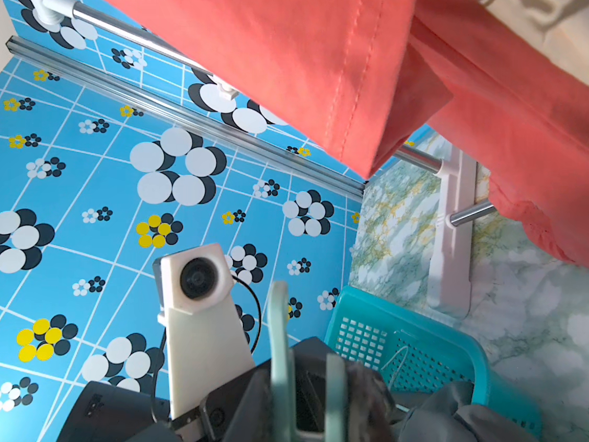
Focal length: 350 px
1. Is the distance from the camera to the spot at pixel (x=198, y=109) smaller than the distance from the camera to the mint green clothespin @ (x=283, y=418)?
No
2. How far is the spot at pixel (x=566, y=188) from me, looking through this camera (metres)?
I'd say 0.240 m.
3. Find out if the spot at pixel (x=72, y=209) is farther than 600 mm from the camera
Yes
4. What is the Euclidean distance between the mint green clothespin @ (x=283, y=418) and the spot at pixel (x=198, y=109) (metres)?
Close to 0.900 m.
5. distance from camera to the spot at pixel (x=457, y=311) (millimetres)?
Maybe 453 mm.
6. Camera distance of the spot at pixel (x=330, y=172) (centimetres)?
Roughly 100.1 cm.
